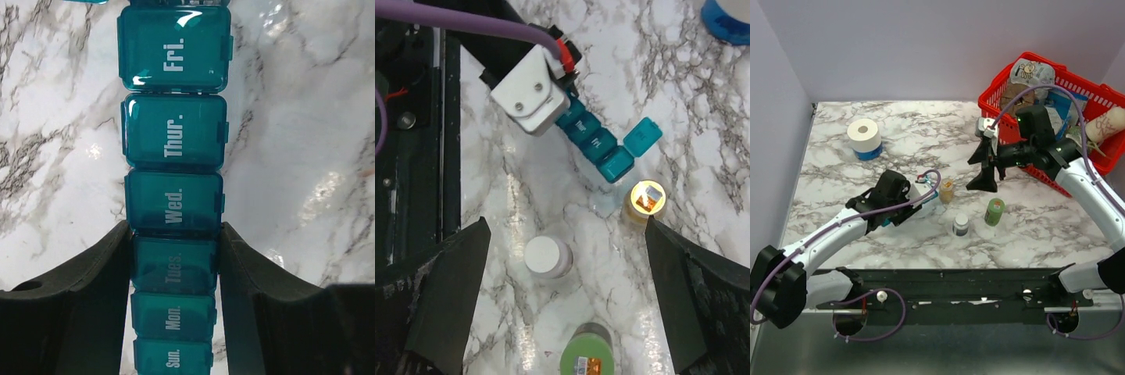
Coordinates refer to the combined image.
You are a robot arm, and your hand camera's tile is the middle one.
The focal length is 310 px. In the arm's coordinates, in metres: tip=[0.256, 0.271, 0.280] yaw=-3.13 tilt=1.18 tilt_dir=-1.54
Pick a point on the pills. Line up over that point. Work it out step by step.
Pills: at (647, 199)
Spot straight below the gripper: (586, 265)
Gap right in the image ≈ 0.069 m
Gap up in the image ≈ 0.060 m
Image right, in the arm's axes = (cos(yaw), sin(yaw)) = (cos(-3.13), sin(-3.13)) = (-1.000, -0.012)
Image up, in the arm's axes = (-sin(yaw), cos(yaw)) = (0.012, -1.000)
Move = gap right × image right + gap up × image up = 0.069 × (-1.000, -0.012) + 0.060 × (0.012, -1.000) = (-0.068, -0.061) m
Goal = tip + move = (0.256, 0.271) + (-0.068, -0.061) = (0.188, 0.210) m
Distance to move = √((-0.068)² + (-0.061)²) = 0.091 m
Lined up to begin with (within 0.02 m)? 0.091 ≥ 0.02, so no
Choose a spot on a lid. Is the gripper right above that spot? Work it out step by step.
Lid: at (643, 136)
Spot straight below the gripper: (586, 265)
Gap right in the image ≈ 0.072 m
Gap up in the image ≈ 0.136 m
Image right, in the arm's axes = (cos(yaw), sin(yaw)) = (cos(-3.13), sin(-3.13)) = (-1.000, -0.012)
Image up, in the arm's axes = (-sin(yaw), cos(yaw)) = (0.012, -1.000)
Move = gap right × image right + gap up × image up = 0.072 × (-1.000, -0.012) + 0.136 × (0.012, -1.000) = (-0.070, -0.137) m
Goal = tip + move = (0.256, 0.271) + (-0.070, -0.137) = (0.186, 0.134) m
Distance to move = √((-0.070)² + (-0.137)²) = 0.154 m
Lined up (within 0.02 m)? 0.154 ≥ 0.02, so no
